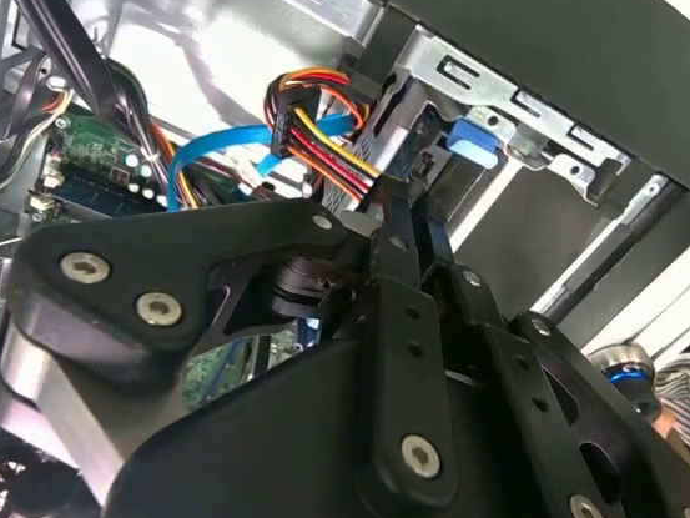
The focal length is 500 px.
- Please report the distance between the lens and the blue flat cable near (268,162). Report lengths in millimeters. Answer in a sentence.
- The blue flat cable near (268,162) lies at roughly 252 millimeters from the camera.
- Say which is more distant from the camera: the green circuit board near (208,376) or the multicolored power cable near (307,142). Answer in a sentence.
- Of the green circuit board near (208,376) and the multicolored power cable near (307,142), the camera is farther from the green circuit board.
